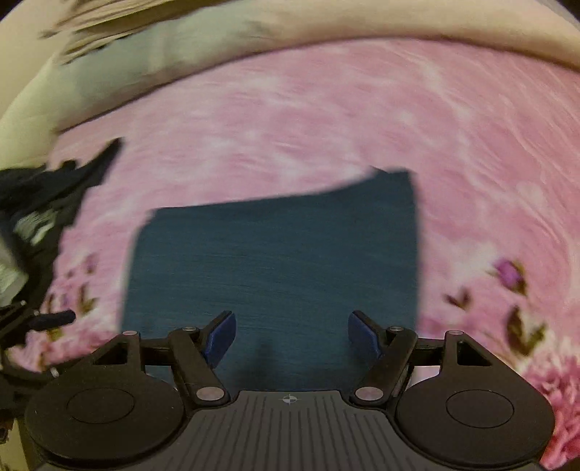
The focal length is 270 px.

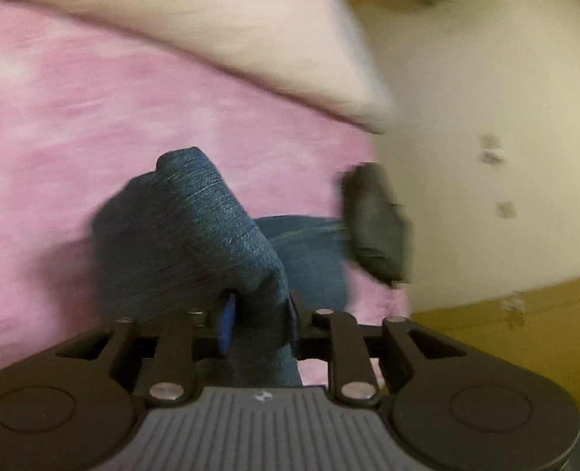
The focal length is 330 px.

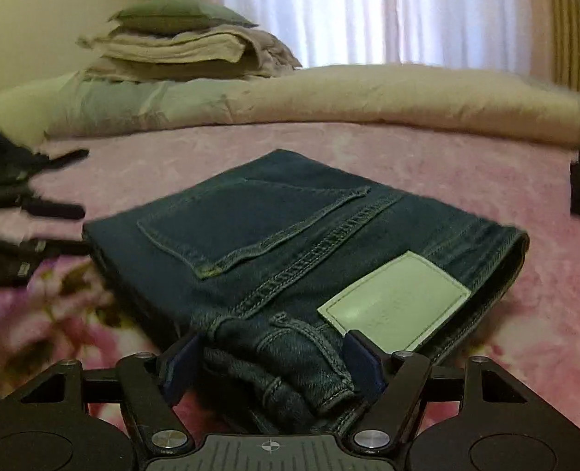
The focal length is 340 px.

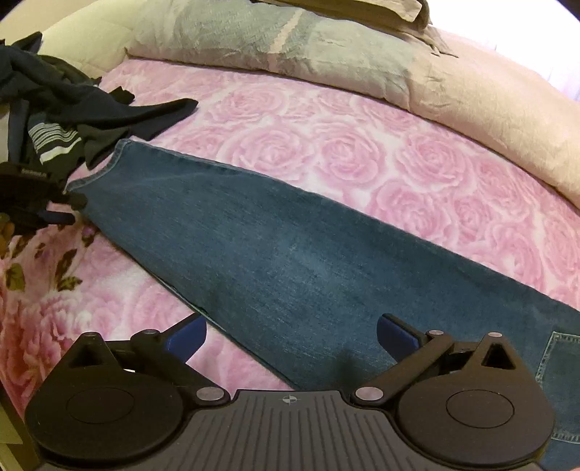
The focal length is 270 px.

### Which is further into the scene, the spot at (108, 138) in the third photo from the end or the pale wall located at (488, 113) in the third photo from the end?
The pale wall located at (488, 113) in the third photo from the end

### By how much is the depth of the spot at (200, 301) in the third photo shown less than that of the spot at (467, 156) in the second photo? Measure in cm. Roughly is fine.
130 centimetres

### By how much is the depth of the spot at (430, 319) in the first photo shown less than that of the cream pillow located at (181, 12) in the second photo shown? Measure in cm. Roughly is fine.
12 centimetres

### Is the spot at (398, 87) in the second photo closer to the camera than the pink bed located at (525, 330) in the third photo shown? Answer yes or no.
No

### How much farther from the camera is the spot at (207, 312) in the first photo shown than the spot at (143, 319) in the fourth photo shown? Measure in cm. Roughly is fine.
4 centimetres

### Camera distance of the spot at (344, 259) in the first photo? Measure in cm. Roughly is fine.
Around 25 centimetres

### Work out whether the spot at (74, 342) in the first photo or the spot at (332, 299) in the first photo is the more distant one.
The spot at (74, 342) in the first photo

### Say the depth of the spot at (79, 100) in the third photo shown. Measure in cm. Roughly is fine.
Around 85 centimetres

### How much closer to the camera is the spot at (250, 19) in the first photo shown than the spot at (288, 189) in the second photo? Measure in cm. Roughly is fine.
24 centimetres

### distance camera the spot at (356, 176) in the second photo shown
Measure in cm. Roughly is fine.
Around 77 centimetres

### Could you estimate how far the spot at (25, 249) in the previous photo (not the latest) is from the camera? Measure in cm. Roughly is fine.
Around 21 centimetres

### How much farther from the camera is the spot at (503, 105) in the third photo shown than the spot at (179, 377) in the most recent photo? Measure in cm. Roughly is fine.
49 centimetres

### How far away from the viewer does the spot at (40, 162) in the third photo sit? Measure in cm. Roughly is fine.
Around 70 centimetres

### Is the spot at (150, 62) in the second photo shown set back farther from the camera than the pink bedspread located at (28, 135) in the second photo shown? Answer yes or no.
Yes

